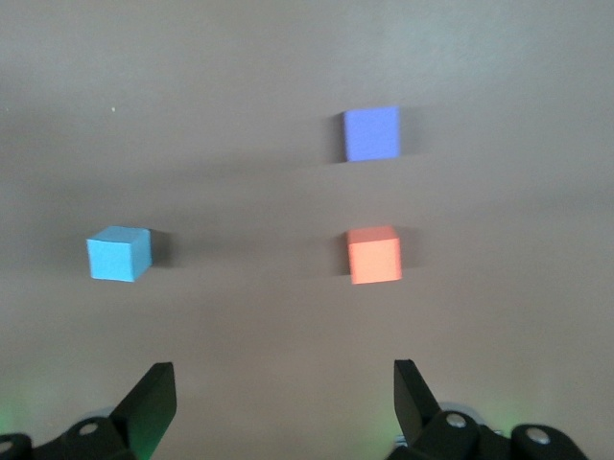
Along the tool's pointing axis, how far past the tip is the purple block near [371, 133], in cm? Number only.
29.9
Along the tool's pointing axis, how far past the tip is the blue block near [120, 254], in cm? Number only.
34.6
Along the tool's pointing axis, how far past the tip is the orange block near [373, 254], in cm? Number only.
33.3
What vertical jog, in the gripper frame, puts the fingertips in line with the purple block near [371, 133], in cm? Number only. Count down as positive.
-14.4
